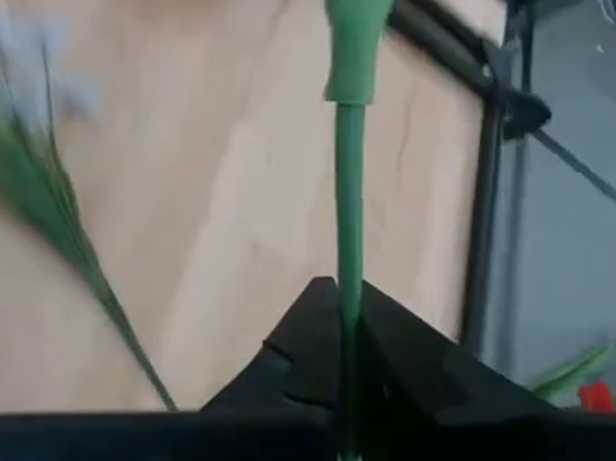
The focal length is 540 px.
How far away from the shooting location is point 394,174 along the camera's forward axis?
558 millimetres

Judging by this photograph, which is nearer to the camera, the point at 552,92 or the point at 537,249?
the point at 537,249

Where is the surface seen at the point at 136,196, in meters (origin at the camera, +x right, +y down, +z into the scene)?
(-0.127, -0.025, 0.398)

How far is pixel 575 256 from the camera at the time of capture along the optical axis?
226.3 cm

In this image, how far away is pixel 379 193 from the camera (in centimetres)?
54.0

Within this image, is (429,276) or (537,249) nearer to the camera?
(429,276)

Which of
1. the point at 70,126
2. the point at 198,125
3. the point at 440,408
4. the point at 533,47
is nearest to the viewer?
the point at 440,408

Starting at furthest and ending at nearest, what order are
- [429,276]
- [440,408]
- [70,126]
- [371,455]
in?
1. [429,276]
2. [70,126]
3. [371,455]
4. [440,408]

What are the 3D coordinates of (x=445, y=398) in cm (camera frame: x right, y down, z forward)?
(1.6, 1.9, 6.4)

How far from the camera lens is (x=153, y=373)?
14.95 inches

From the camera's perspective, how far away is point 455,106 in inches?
25.23

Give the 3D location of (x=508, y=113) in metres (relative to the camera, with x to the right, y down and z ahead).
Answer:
(0.248, -0.145, 0.670)

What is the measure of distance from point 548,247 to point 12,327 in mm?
2158

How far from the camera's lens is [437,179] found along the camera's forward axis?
1.954 feet

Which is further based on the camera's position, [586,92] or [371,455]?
[586,92]

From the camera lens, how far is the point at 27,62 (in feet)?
1.221

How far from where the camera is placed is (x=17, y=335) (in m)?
0.336

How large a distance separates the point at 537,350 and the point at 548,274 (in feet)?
1.049

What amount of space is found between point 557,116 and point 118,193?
2.441m

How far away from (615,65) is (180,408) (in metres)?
3.201

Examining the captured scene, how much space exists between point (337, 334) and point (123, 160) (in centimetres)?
35.2

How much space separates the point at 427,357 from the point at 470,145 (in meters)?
0.605

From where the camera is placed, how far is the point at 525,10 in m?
2.198
